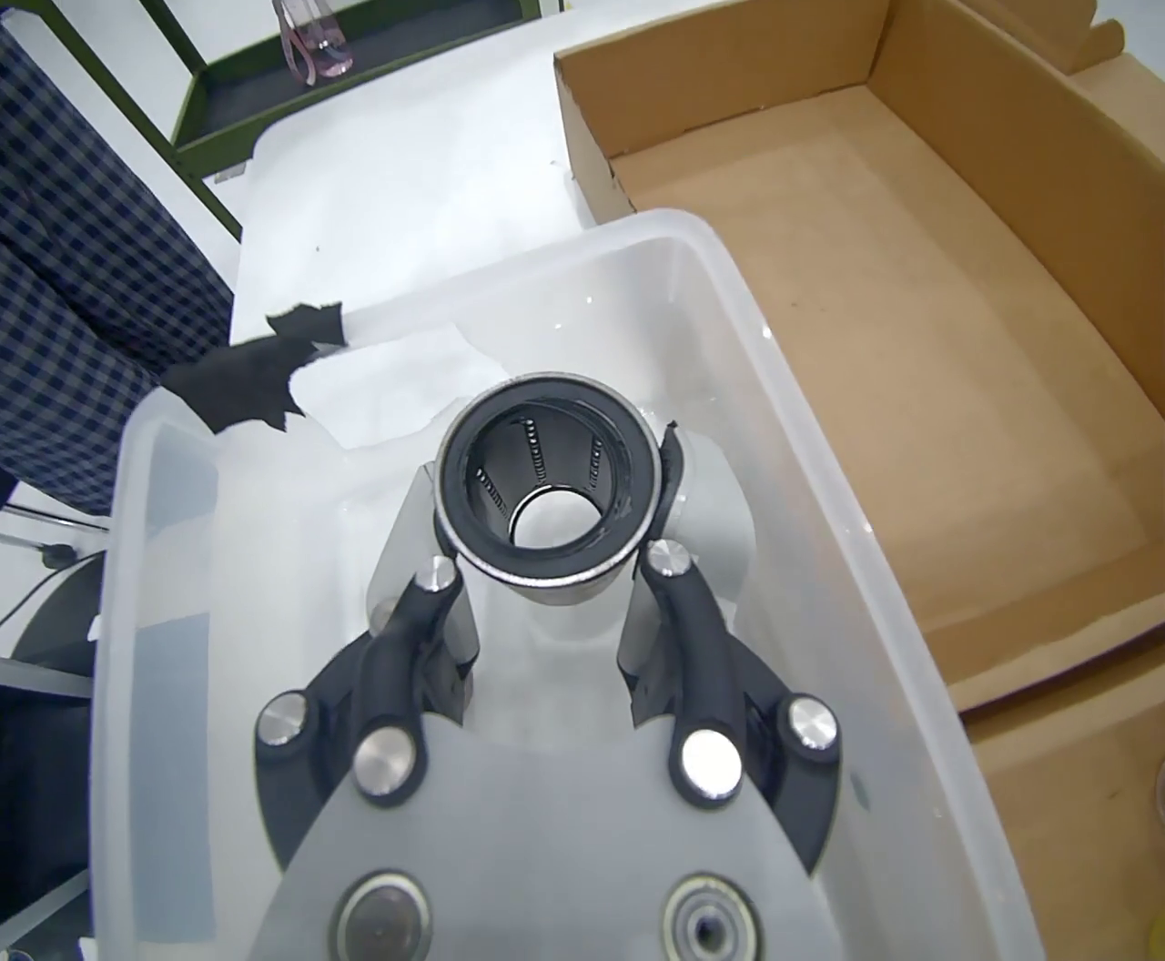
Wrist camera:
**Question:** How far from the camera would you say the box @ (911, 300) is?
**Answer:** 8.0in

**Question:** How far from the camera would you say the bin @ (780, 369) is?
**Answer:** 4.1in

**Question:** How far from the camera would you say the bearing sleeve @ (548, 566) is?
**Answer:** 3.7in

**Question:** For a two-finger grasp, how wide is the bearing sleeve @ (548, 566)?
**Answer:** 2.1in

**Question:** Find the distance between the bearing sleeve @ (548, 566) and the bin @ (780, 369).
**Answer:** 2.8in

